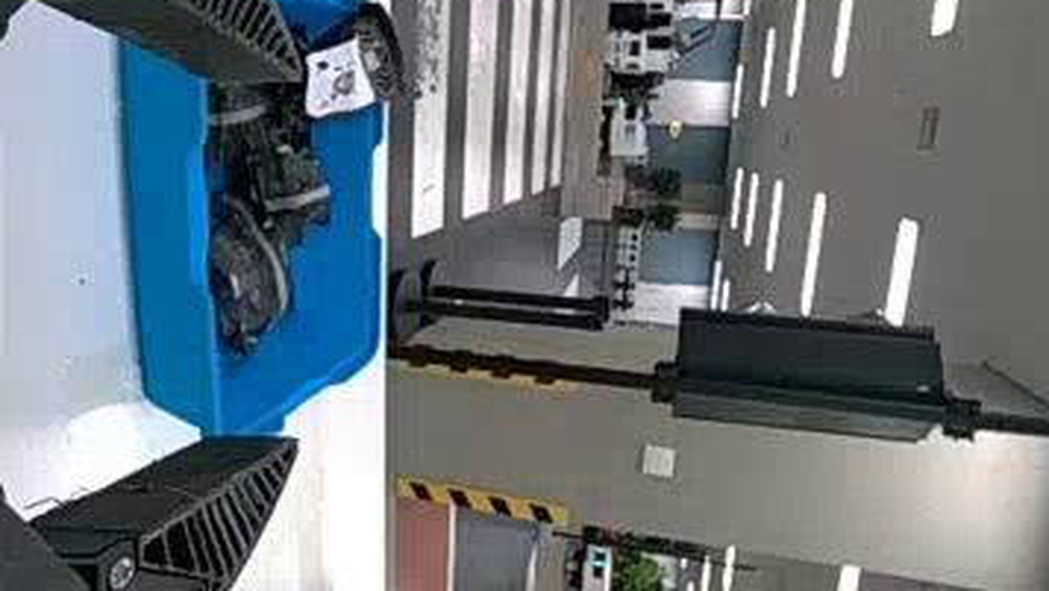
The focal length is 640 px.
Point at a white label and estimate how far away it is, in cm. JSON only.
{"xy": [339, 89], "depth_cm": 49.8}
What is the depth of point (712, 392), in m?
1.781
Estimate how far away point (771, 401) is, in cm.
175.9
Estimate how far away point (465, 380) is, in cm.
274.7
